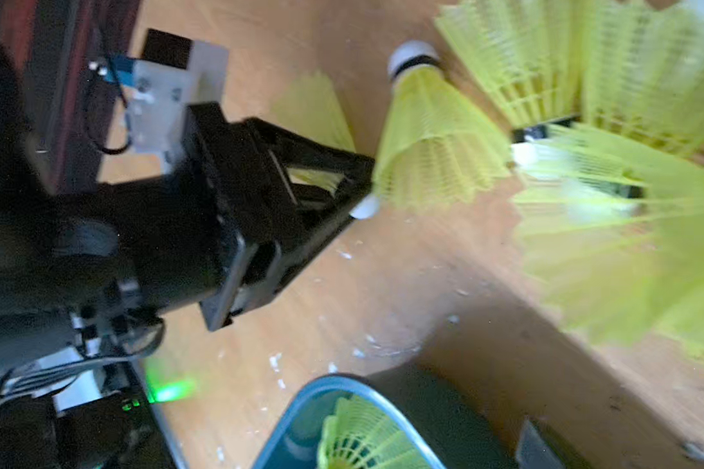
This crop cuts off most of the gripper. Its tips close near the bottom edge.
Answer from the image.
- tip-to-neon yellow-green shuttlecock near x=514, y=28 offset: right 0.068m / up 0.072m / forward 0.109m
